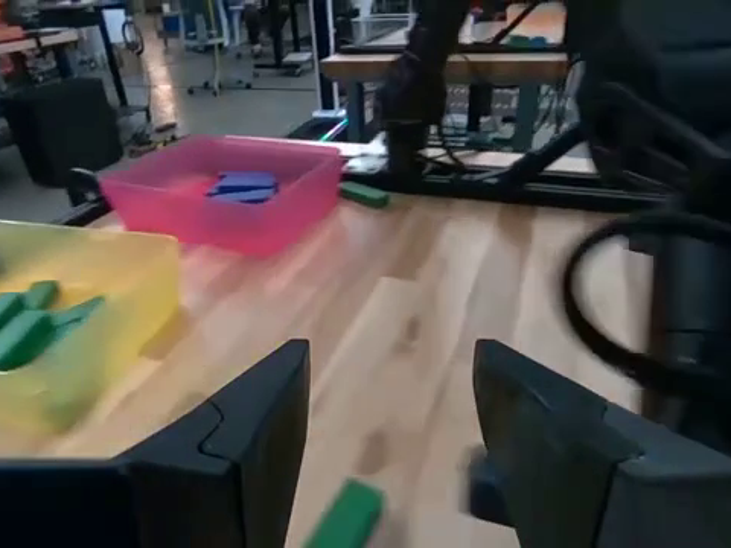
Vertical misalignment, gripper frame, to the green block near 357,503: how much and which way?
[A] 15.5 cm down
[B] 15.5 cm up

A

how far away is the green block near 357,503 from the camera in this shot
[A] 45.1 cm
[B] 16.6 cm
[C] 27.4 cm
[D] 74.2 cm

C

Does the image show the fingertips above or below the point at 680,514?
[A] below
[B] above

B

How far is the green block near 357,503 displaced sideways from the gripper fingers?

0.8 cm to the left

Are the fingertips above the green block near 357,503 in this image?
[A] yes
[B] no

A

